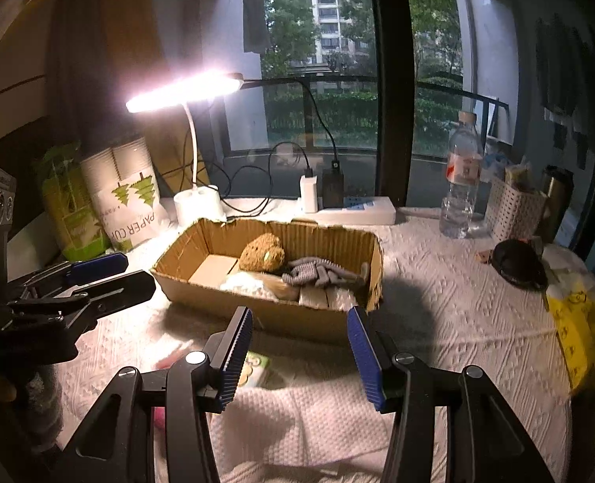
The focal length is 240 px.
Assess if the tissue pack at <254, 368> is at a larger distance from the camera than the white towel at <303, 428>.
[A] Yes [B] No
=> A
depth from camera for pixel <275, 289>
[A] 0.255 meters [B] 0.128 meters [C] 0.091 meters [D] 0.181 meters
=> A
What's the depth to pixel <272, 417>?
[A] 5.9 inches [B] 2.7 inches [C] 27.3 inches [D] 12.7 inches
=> A
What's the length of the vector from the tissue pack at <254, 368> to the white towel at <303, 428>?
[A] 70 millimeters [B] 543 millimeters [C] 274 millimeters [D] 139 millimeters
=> A
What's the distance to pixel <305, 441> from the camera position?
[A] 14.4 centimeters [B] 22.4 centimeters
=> A
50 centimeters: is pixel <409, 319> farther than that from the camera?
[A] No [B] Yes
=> A
